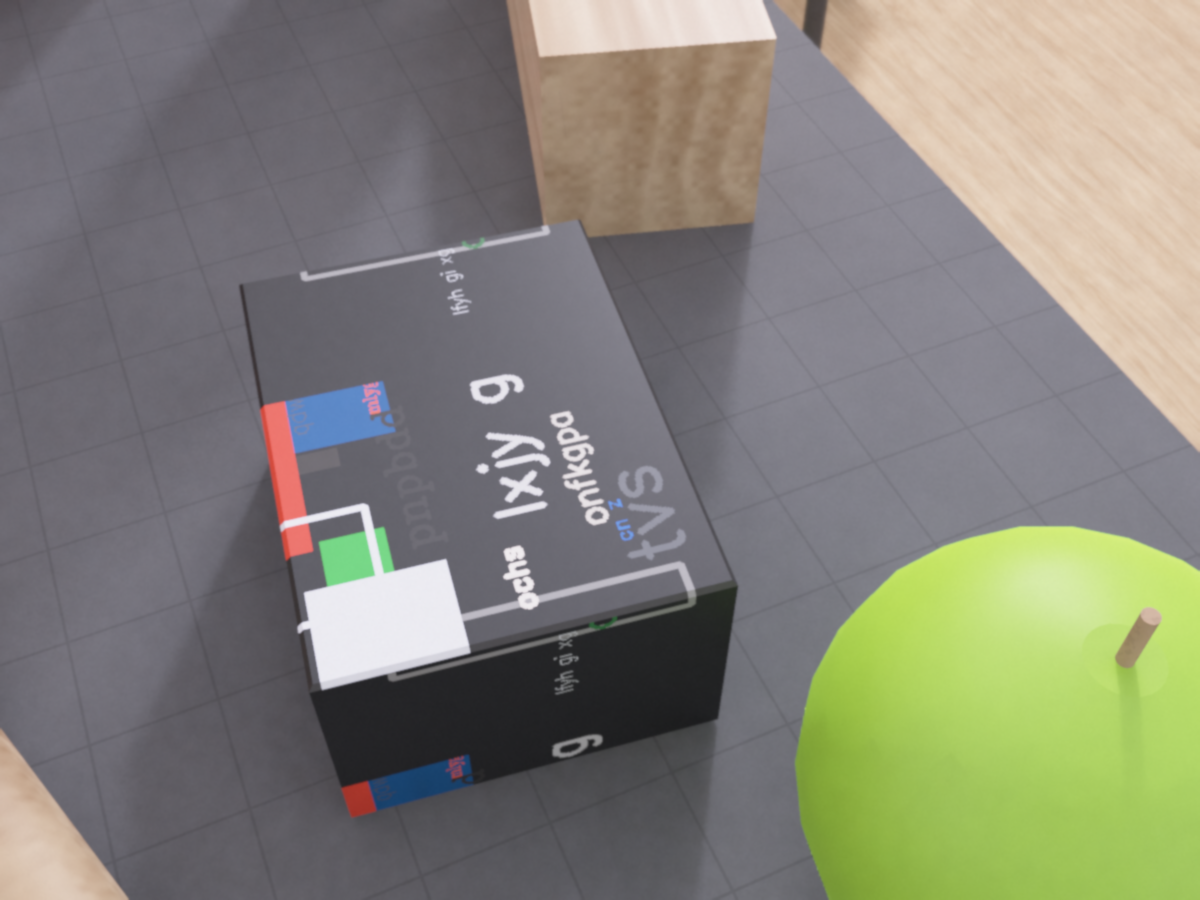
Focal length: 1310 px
Input: From this vantage point, how far off is the box seen at <482, 515>?
Output: 20.9 cm
Input: Measure the box seen at <482, 515> to point <767, 813>, straight line.
Output: 7.1 cm
Input: Is point <998, 49> more in the foreground than point <1111, 736>? Return a boolean.
Output: False
Input: Is point <454, 525> at a shallower depth than point <689, 319>? Return a boolean.
Output: True
Input: distance camera point <767, 813>
Output: 22.4 cm
Input: Which is the more distant of point <651, 161> and point <882, 691>?
Output: Point <651, 161>
